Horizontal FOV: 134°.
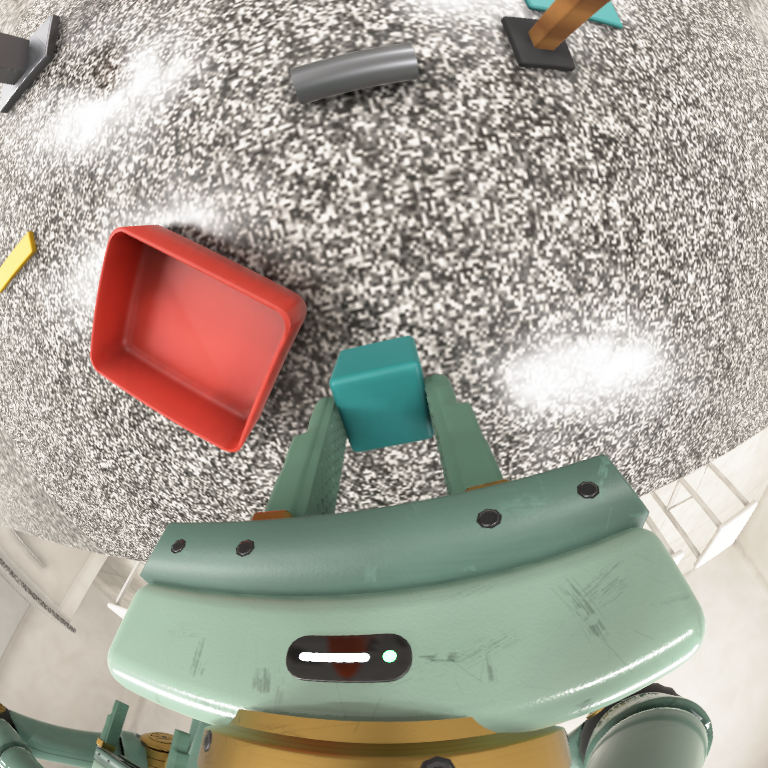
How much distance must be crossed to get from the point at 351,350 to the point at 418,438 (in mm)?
56

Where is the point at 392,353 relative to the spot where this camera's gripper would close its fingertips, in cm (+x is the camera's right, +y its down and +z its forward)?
(0.4, -2.3, -0.5)

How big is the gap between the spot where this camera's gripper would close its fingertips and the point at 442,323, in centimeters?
8.6

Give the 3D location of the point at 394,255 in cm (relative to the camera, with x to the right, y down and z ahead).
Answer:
(0.6, -7.9, 19.2)

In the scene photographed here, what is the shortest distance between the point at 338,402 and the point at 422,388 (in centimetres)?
3.7

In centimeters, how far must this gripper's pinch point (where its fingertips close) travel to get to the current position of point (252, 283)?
10.2

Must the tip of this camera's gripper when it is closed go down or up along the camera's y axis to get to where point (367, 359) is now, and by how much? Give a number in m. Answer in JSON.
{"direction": "up", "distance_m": 0.021}

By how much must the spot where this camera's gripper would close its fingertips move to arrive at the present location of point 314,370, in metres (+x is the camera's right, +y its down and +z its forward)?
(-0.049, -0.019, 0.074)

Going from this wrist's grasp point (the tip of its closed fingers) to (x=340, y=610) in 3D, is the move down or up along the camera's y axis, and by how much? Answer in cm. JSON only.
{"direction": "down", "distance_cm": 2.7}

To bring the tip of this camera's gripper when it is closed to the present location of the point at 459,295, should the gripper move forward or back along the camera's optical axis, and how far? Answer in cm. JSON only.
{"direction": "forward", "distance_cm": 5.1}

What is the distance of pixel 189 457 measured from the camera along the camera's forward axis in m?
0.263

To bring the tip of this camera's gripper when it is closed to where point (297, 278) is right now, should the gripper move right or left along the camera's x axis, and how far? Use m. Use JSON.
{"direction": "left", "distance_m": 0.056}

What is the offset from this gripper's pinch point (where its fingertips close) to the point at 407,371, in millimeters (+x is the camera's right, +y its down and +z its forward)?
(9, -15, -18)

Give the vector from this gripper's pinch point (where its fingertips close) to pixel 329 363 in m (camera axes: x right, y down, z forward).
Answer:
(-0.038, -0.024, 0.071)

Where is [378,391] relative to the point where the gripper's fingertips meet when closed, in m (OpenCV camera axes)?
(-0.003, -0.006, -0.014)

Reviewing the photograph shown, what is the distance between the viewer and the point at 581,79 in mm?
128

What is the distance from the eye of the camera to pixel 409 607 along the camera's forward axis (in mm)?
42

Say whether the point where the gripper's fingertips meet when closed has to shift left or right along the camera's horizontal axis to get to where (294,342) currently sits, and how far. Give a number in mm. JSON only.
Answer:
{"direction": "left", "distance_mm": 61}

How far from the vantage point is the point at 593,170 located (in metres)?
0.160

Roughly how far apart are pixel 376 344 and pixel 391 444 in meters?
0.051
